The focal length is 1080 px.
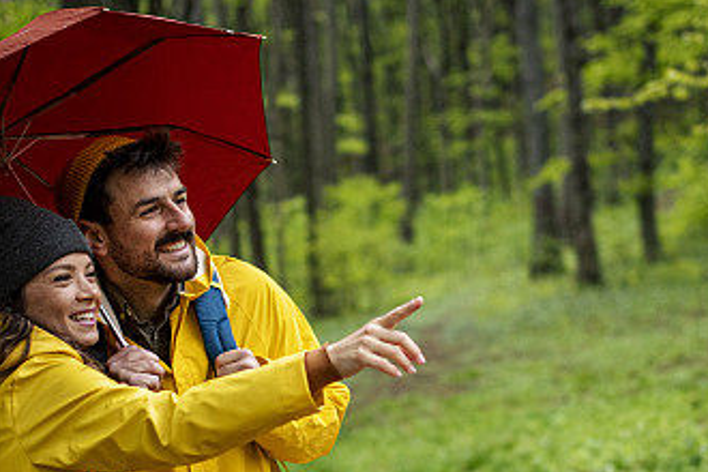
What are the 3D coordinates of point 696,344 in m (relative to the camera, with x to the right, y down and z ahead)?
(4.13, 1.31, 12.78)

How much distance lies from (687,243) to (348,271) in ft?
26.7

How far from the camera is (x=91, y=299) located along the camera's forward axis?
2149 millimetres

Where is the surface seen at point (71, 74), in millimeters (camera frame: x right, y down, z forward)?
(-649, -367, 2560)

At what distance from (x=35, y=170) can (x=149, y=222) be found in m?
0.45

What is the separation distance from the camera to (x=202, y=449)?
189 cm

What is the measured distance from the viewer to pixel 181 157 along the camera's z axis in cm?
265

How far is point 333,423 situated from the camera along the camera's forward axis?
243 centimetres

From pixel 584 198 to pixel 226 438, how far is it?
17.8m

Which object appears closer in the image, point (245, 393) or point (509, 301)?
point (245, 393)

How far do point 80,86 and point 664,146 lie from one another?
66.2 feet

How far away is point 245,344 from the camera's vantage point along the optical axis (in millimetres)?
2476

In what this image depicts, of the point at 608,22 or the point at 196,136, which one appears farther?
the point at 608,22

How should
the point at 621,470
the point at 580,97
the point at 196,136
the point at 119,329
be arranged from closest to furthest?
the point at 119,329, the point at 196,136, the point at 621,470, the point at 580,97

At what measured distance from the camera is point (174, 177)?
98.5 inches

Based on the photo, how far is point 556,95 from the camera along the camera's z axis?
19.2 meters

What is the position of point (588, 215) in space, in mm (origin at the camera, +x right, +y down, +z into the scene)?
(4272, -350, 19526)

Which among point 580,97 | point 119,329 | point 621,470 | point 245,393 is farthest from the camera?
point 580,97

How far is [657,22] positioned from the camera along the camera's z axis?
19.0 m

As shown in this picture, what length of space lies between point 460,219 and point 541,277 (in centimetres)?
1032

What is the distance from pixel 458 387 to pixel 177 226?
11136 mm

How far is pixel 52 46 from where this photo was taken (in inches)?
94.2

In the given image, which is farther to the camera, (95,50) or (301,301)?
(301,301)
